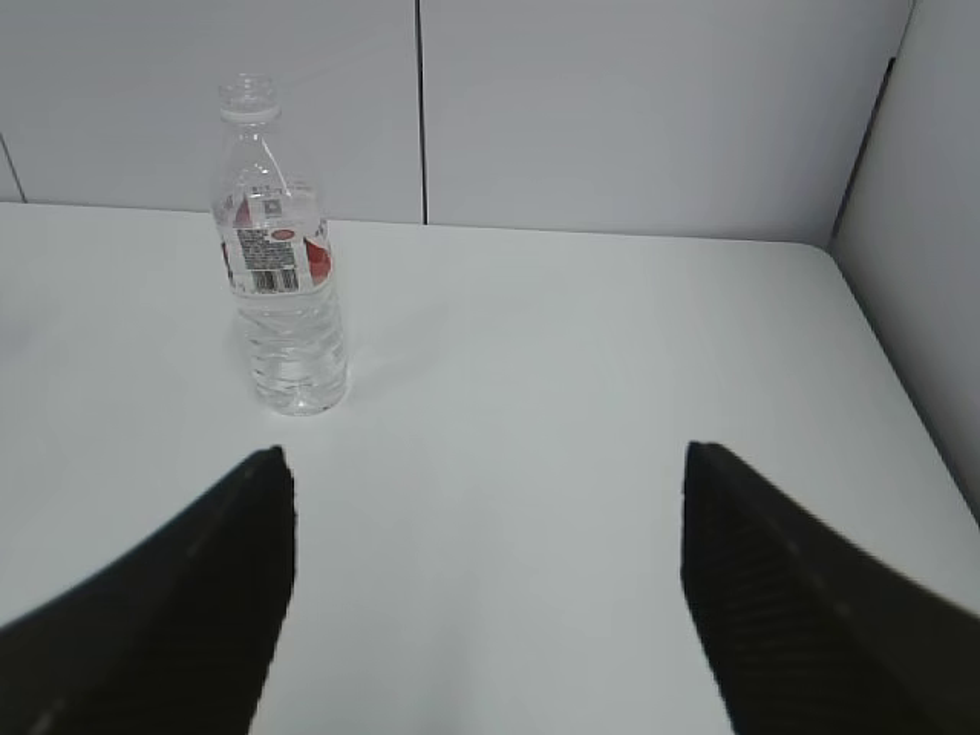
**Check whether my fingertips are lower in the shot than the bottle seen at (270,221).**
yes

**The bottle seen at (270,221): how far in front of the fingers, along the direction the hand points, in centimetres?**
32.6 cm

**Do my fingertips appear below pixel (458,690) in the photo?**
no

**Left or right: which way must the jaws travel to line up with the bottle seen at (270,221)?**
left

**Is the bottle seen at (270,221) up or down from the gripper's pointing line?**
down

